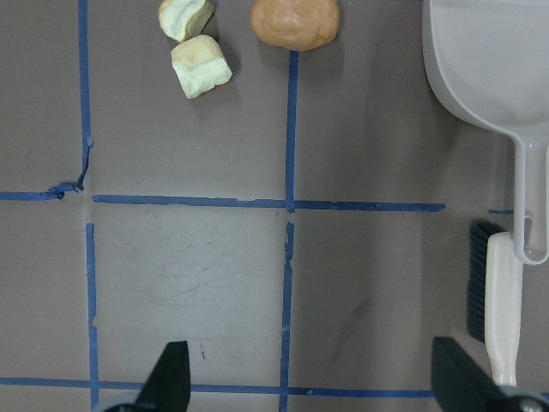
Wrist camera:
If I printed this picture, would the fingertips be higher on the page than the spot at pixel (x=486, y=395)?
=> yes
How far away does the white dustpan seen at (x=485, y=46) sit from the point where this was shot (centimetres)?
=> 45.0 centimetres
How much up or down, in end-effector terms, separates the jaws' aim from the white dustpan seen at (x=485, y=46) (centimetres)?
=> up by 20.6 centimetres
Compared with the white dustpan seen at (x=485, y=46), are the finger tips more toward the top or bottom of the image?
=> bottom
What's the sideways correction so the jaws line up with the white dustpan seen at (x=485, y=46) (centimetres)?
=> right by 22.1 centimetres
